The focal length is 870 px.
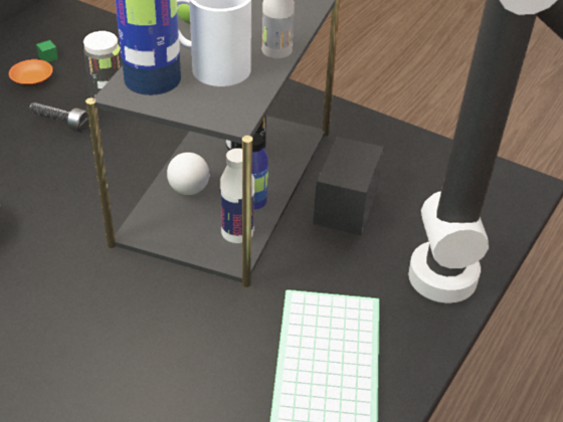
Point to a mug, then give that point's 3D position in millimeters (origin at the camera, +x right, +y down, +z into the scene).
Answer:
(219, 31), at (-78, -226, 1091)

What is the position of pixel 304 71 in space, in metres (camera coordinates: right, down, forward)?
(0.074, -0.458, 2.859)

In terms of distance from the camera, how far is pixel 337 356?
44.55 inches

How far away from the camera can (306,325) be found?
1.170m

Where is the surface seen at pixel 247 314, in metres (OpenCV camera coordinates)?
(-0.047, 0.144, 1.200)

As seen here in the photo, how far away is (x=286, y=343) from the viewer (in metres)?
1.148

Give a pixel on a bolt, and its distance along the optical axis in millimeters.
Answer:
[71, 118], 1468 millimeters

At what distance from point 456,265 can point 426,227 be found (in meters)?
0.066

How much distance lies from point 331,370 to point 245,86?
38.7cm

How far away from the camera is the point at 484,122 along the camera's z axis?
3.407 ft

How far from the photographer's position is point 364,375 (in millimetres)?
1111

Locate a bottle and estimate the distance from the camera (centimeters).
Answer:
(233, 198), 123.1 centimeters

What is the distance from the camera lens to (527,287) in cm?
217.7

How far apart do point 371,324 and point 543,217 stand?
375mm

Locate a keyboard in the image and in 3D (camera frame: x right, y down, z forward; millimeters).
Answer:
(326,380), at (57, 216, 1106)

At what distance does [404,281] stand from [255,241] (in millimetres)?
226

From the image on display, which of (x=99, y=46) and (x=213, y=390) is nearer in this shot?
(x=213, y=390)

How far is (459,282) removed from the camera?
1.211 metres

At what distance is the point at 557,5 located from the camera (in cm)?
95.1
